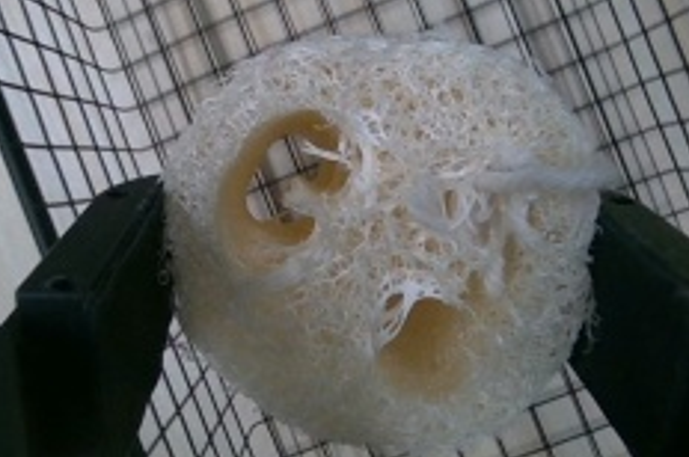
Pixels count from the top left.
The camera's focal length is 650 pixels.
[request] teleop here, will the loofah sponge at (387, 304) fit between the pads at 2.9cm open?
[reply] No.
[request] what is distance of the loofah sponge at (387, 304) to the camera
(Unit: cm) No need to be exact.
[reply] The depth is 8cm.
